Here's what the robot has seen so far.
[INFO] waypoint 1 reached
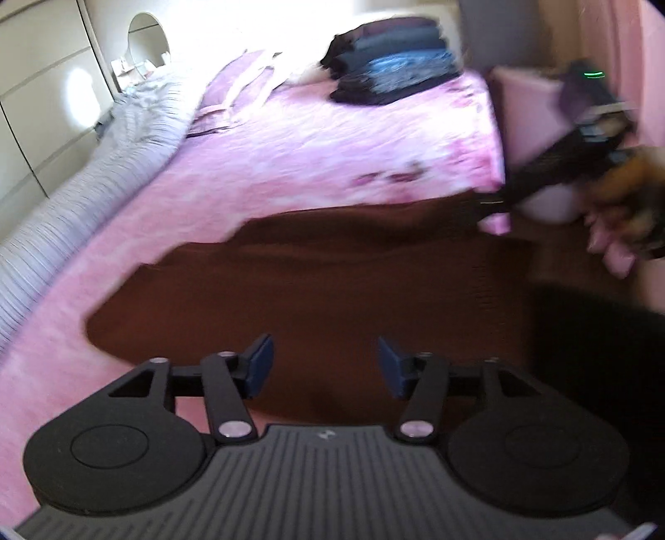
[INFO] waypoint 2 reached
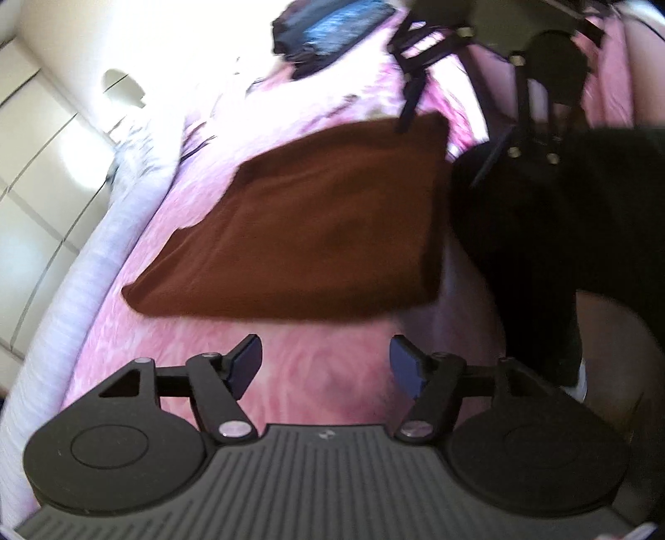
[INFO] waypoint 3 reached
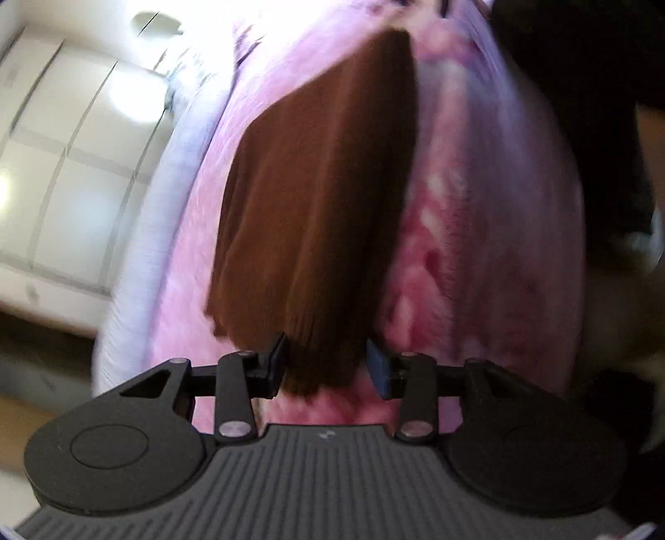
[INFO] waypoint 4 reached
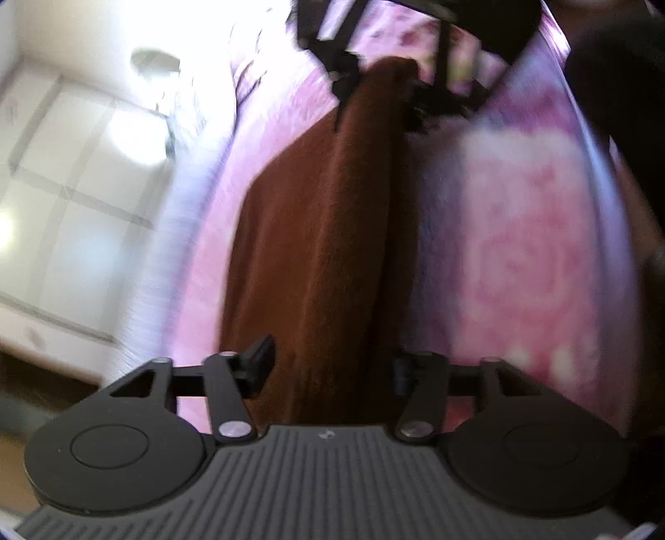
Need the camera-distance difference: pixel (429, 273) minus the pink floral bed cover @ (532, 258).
4.3 centimetres
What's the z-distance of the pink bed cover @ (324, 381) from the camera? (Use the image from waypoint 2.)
16.9 centimetres
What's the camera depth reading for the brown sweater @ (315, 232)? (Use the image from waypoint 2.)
23.5 centimetres
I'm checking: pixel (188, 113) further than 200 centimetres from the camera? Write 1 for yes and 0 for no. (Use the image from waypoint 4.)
0
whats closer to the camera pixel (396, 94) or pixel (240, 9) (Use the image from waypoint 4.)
pixel (396, 94)
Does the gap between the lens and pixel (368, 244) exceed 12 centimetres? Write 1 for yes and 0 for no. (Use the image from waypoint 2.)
1
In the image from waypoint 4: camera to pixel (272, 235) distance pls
24.0 centimetres
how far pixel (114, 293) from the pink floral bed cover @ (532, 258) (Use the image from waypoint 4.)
198.8 centimetres
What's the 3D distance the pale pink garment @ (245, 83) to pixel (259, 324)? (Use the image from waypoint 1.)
94.7 centimetres
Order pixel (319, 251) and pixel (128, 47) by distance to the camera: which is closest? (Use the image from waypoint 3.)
pixel (319, 251)
